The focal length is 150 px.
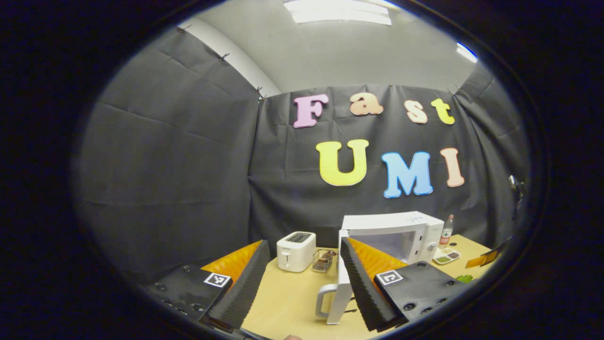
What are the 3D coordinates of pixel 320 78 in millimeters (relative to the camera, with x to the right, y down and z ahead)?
(319, -1872, 2182)

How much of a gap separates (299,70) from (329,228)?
2.656 metres

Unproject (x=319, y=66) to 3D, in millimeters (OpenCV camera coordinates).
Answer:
(282, -1964, 1906)

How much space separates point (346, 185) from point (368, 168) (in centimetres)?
19.2

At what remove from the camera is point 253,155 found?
1099mm

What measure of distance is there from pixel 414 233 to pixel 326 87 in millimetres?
1382

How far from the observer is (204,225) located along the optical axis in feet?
2.151

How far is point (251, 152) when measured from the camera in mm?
1111

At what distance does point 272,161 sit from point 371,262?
1012mm

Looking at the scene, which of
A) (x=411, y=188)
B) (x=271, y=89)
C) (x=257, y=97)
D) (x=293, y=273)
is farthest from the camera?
(x=271, y=89)

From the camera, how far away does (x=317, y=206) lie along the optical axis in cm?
91.8

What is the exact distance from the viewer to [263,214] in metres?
0.990

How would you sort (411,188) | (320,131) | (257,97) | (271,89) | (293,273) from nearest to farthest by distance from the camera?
(293,273) < (411,188) < (320,131) < (257,97) < (271,89)

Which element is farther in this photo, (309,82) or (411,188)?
(309,82)

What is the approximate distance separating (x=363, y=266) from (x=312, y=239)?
655 mm

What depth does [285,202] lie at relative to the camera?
954 mm

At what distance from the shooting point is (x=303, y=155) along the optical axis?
3.373 feet

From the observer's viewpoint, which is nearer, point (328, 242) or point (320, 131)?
point (328, 242)

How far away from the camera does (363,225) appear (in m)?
0.555

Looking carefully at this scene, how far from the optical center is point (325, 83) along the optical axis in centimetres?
229.4

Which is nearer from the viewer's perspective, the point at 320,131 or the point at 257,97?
the point at 320,131

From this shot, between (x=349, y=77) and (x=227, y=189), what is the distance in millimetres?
2609

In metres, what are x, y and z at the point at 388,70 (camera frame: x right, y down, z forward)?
(1.384, -1.860, 1.586)
